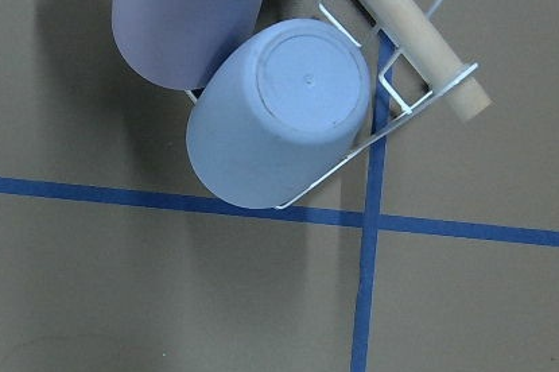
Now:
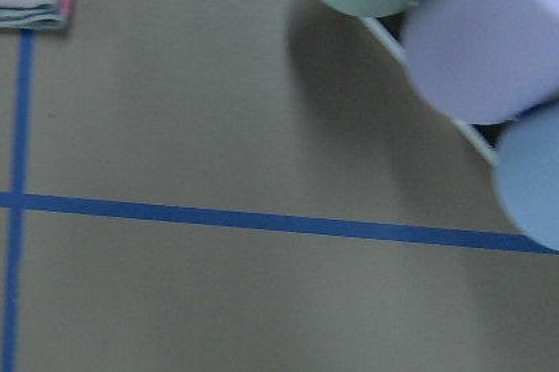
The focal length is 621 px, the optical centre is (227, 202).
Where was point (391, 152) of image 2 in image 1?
[127, 122]
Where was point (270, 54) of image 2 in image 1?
[17, 24]
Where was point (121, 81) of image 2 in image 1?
out of view
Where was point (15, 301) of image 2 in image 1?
out of view
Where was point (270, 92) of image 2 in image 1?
[15, 60]
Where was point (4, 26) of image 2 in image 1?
out of view
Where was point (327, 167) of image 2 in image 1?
[67, 133]
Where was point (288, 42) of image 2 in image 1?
[35, 13]
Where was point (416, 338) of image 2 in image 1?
[144, 296]
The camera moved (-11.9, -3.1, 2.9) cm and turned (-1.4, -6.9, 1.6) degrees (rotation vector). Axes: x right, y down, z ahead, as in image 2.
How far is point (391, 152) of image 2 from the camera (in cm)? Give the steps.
Same point in image 1: (127, 122)
Lens distortion: small
With the camera's turn undone = (127, 122) rotated by (1.4, 6.9, -1.6) degrees = (200, 109)
Parallax in x = 200 − 391 = -191 px
Pixels from centre = 200 − 227 = -27 px
Depth = (focal length × move right − pixels from centre × move ahead) ÷ parallax = (621 × (-11.9) − (-27) × 2.9) ÷ (-191) = (-7389.9 − (-78.3)) ÷ (-191) = -7311.6 ÷ (-191) = 38.3 cm
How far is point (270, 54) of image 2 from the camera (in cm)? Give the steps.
Same point in image 1: (17, 24)
Lens distortion: small
With the camera's turn undone = (17, 24) rotated by (1.4, 6.9, -1.6) degrees = (91, 18)
Parallax in x = 91 − 270 = -179 px
Pixels from centre = 91 − 227 = -136 px
Depth = (focal length × move right − pixels from centre × move ahead) ÷ parallax = (621 × (-11.9) − (-136) × 2.9) ÷ (-179) = (-7389.9 − (-394.4)) ÷ (-179) = -6995.5 ÷ (-179) = 39.1 cm
